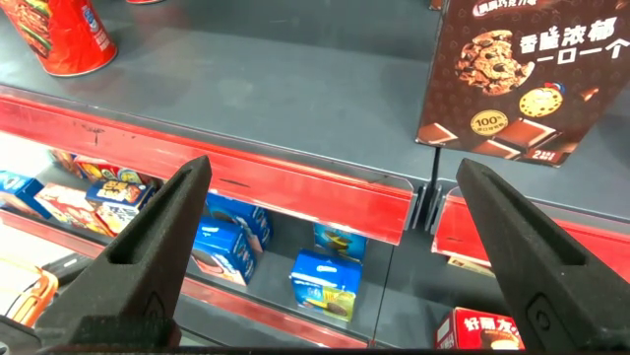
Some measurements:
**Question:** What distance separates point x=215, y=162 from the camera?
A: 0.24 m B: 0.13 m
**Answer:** A

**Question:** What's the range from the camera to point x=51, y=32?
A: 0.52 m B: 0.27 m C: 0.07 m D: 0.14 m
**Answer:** B

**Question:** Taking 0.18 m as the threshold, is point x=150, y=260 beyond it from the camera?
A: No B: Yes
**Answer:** A

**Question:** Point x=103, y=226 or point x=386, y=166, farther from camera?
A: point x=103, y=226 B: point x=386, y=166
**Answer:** A

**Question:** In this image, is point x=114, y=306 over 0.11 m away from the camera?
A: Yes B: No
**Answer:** B

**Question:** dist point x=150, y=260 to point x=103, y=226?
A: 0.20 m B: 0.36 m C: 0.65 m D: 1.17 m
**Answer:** C

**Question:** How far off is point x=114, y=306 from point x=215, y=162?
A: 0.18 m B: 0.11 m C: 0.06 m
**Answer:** A

